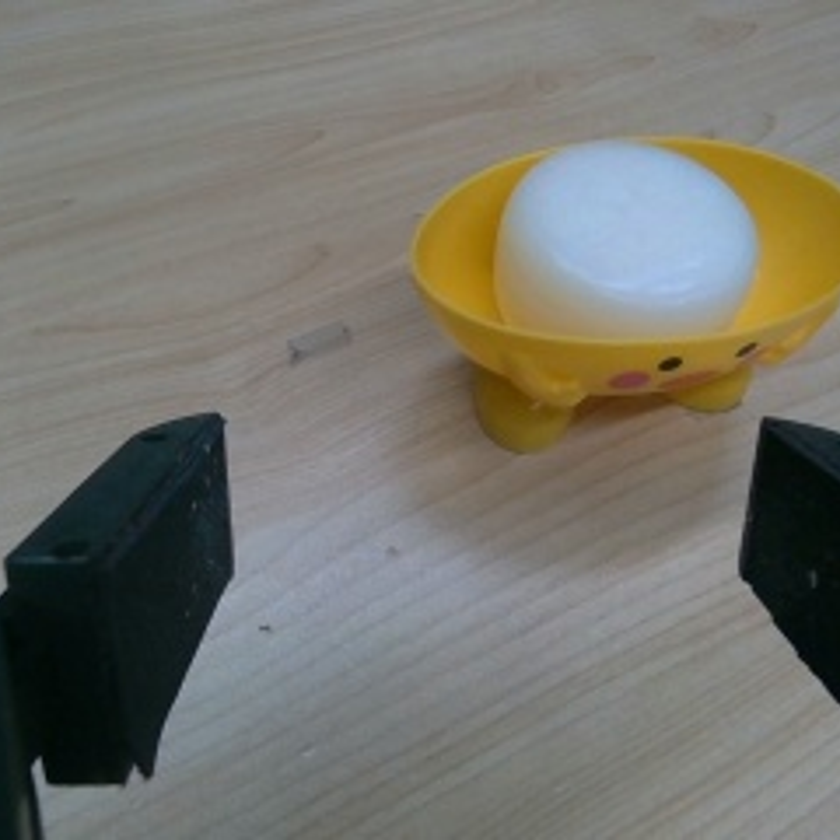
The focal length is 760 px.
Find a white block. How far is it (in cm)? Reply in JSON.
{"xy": [624, 239], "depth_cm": 18.4}
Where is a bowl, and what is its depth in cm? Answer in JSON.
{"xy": [803, 246], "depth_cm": 21.4}
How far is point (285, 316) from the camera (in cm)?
24.7
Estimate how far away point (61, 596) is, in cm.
6.6
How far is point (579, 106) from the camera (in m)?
0.32
